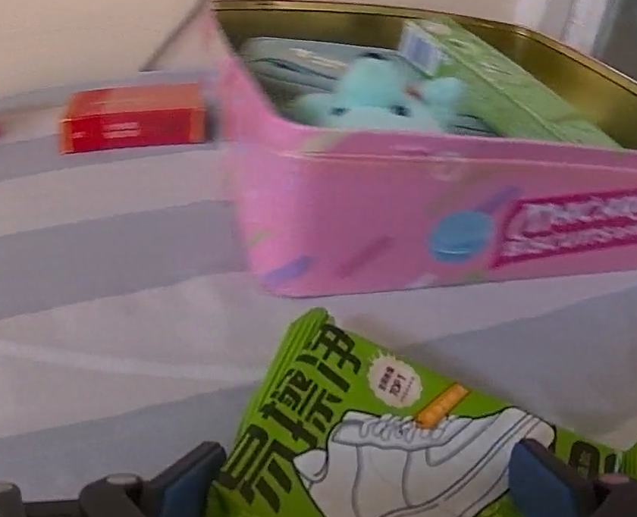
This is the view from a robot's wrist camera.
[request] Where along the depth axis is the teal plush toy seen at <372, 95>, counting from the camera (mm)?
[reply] Around 251 millimeters.
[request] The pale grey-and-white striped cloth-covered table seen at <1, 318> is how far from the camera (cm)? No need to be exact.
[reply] Around 20 centimeters.
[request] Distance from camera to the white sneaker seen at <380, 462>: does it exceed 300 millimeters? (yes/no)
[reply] No.
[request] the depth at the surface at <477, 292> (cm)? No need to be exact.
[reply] Around 24 centimeters.
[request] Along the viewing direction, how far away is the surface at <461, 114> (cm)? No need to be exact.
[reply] Around 38 centimeters.
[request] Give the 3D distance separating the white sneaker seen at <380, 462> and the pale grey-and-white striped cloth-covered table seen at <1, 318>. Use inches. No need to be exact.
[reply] Around 6 inches.
